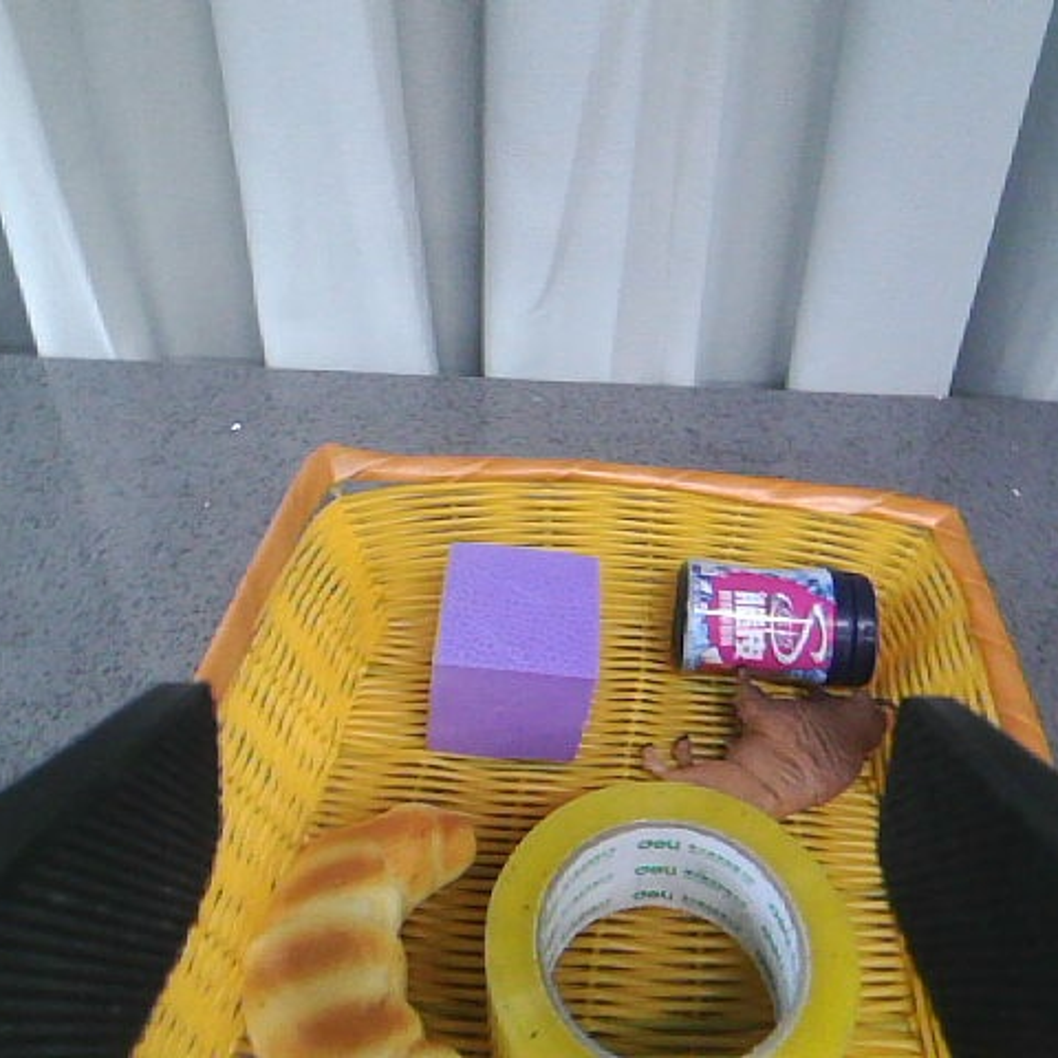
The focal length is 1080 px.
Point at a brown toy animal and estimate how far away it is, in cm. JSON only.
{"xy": [801, 750], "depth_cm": 40.6}
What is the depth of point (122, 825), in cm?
8.5
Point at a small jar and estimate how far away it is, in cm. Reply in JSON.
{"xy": [772, 622], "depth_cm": 43.9}
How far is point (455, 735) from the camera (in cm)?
41.6
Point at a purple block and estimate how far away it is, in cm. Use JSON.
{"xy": [516, 629], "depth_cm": 40.1}
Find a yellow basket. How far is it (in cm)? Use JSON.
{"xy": [316, 666], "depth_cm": 42.8}
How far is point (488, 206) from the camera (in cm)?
59.0
